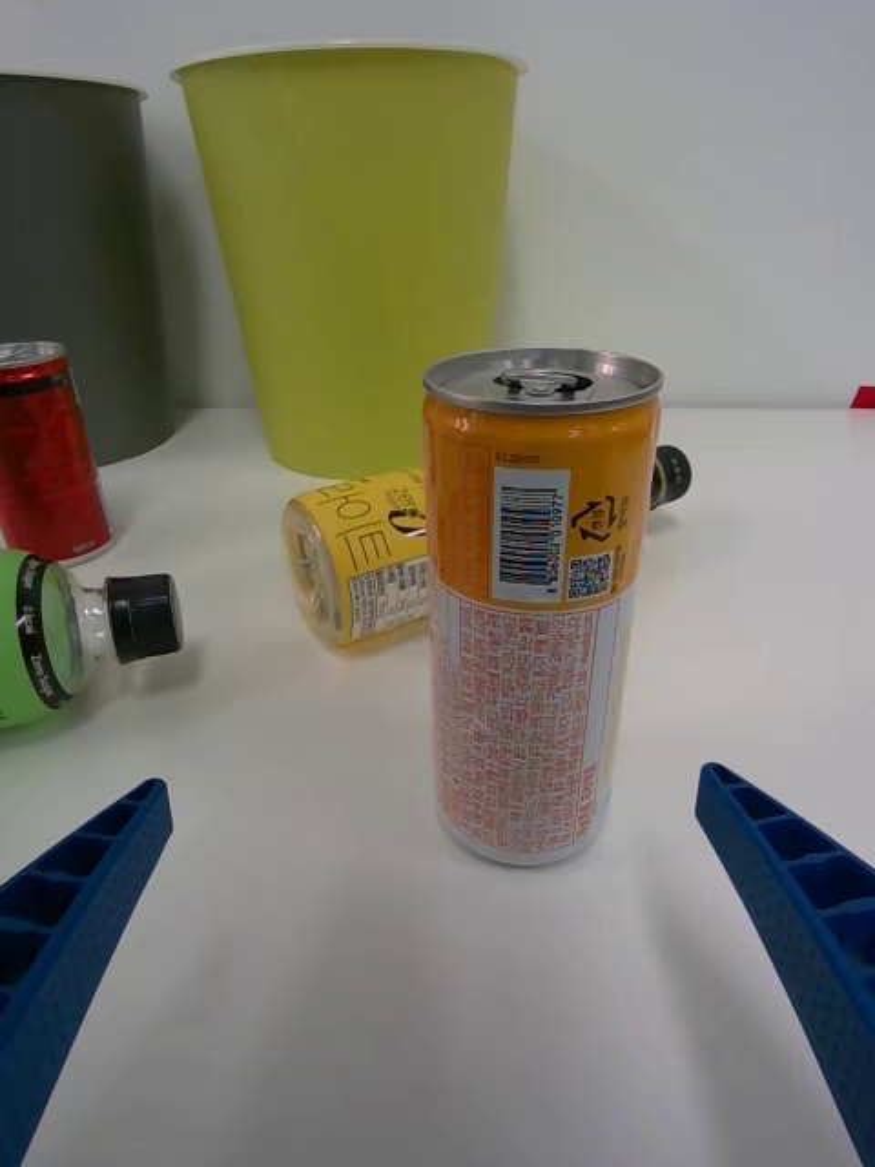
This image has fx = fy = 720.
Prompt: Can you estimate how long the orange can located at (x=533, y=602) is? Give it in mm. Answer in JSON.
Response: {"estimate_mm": 138}

